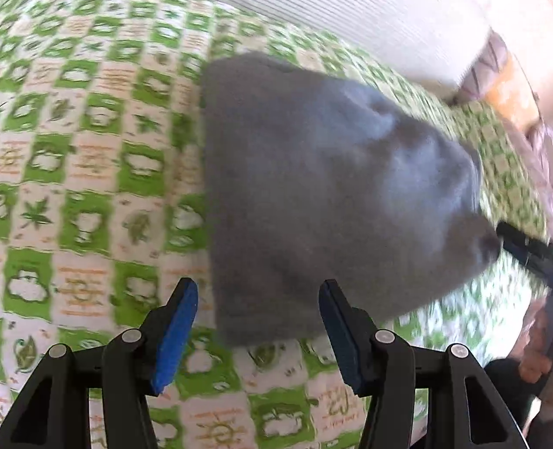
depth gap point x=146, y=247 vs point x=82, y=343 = 4.7 cm
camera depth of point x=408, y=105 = 38.6 cm
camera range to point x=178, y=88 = 21.8 cm
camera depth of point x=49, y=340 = 10.0 cm
